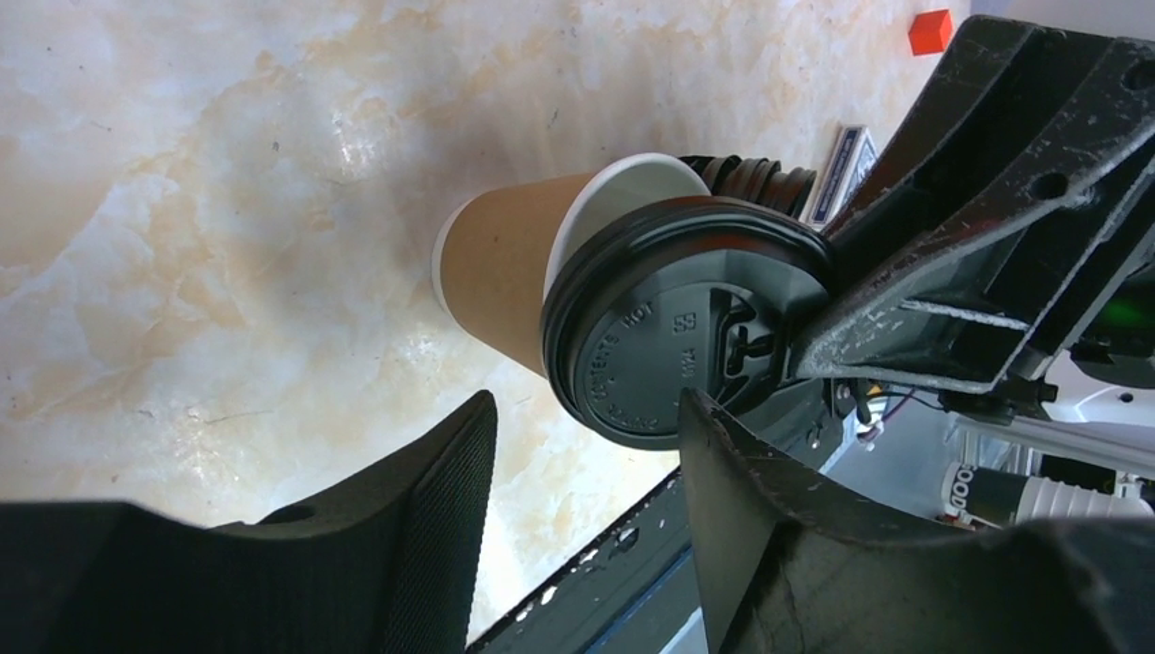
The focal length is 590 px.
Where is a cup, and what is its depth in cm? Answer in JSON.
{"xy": [515, 232], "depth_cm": 19.1}
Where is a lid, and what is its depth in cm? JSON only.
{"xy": [684, 292], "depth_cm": 15.8}
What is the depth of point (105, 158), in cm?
16.5
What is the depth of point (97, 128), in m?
0.162
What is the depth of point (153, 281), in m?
0.177
